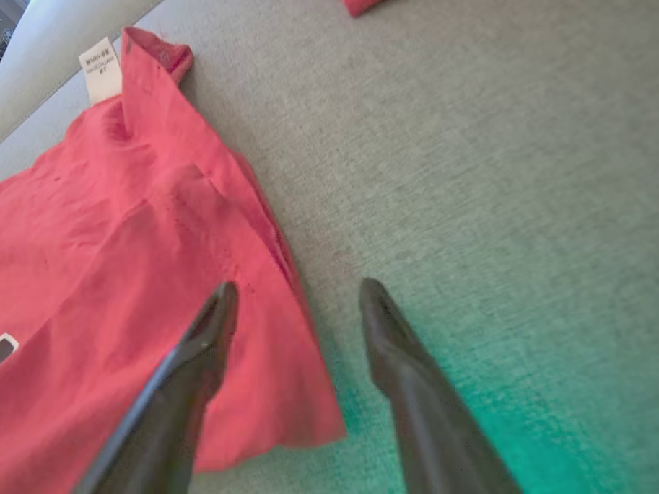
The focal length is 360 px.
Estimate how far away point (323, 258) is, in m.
0.117
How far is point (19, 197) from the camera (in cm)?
21.3
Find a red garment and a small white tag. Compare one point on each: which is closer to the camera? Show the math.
Red garment: pixel (66, 267), depth ≈ 16.5 cm
Small white tag: pixel (99, 60), depth ≈ 20.7 cm
Comparison: 16.5 < 20.7
Closer: red garment
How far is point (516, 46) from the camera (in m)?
0.114
